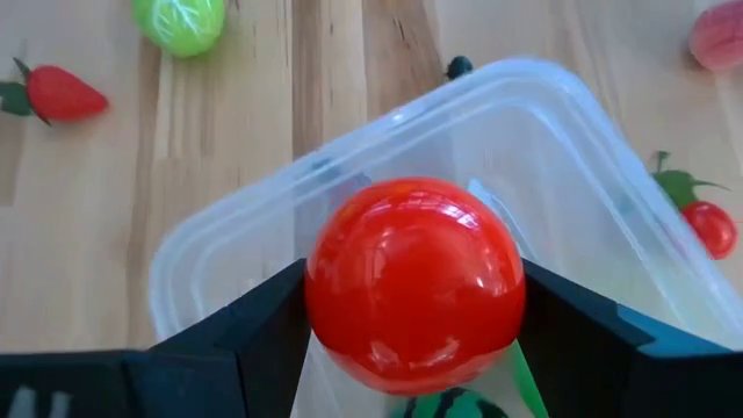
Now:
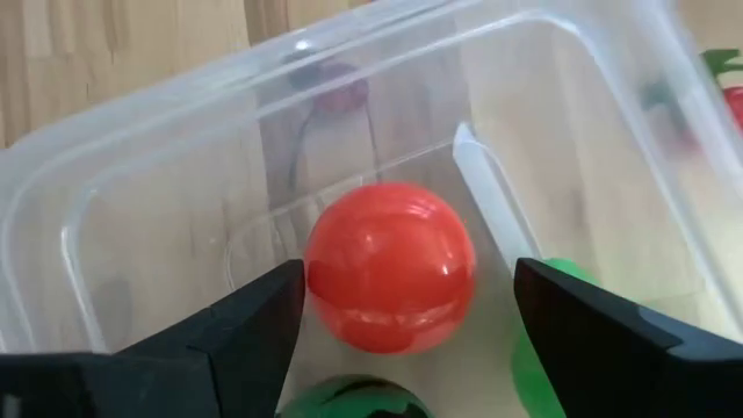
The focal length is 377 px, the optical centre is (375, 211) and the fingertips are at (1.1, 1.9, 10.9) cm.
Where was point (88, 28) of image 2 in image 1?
[190, 141]
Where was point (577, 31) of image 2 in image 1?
[538, 113]
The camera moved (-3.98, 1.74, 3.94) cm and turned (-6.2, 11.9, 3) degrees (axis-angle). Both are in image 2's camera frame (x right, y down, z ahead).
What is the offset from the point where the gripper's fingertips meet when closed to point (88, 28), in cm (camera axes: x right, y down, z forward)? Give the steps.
Same point in image 1: (190, 141)
Lens distortion: small
Without the rotation = (190, 141) rotated by (6.2, -11.9, -3) degrees = (67, 98)
Parallax in y = 98 − 28 = 70 px
Pixels from centre = 98 − 211 = -113 px
Depth = (focal length × move down − pixels from centre × move ahead) / parallax = (377 × 1.74 − (-113) × 3.94) / 70 = (655.98 − (-445.22)) / 70 = 1101.2 / 70 = 15.7 cm
Right of the camera ≈ -12.1 cm
Down from the camera ≈ -7.7 cm
Offset = (right, down, depth) − fingertips = (-12.1, -7.7, 15.7) − (1.1, 1.9, 10.9) = (-13.2, -9.6, 4.8) cm
Between the fingers? no
